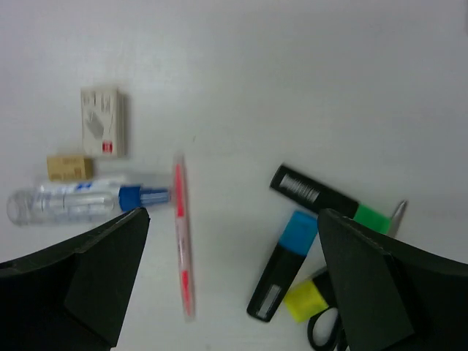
Along the approach axis only, how far from the fingertips to the blue cap at (298,232)? No need to be exact. -> It's 40 mm.
How far do I need to slide sideways to line up with the blue cap at (298,232)? No need to be exact. -> Estimate: 56 mm right.
teleop check: sideways distance from claw to the green cap at (371,219)? No need to be exact. -> Looks like 116 mm right.
How big is the gap between the gripper tips and the small beige eraser at (70,167)? No need to be exact. -> About 165 mm from the small beige eraser at (70,167).
The gripper tips — how far from the white printed eraser at (103,123)? No need to be exact. -> roughly 146 mm
How far to the side of the end effector does the yellow cap at (306,300) lie? No need to be exact. -> Just about 65 mm right.
Along the gripper's pointing direction, would the green cap at (371,219) lie beyond a 120 mm advance? (Y/N) -> N
